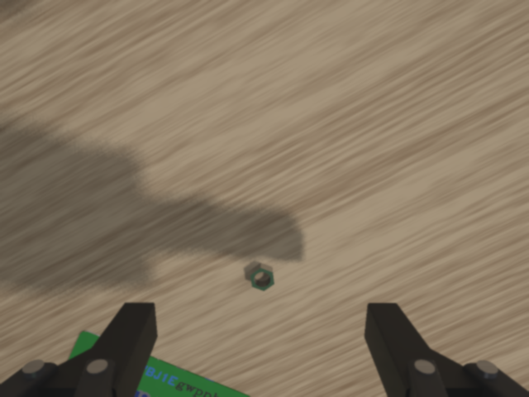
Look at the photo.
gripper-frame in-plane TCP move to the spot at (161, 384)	left by 4.7 centimetres, then down by 6.3 centimetres
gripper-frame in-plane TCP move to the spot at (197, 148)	left by 2.5 centimetres, then up by 4.8 centimetres
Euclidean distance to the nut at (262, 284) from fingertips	4.2 centimetres
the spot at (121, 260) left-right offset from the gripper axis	left by 5.9 centimetres
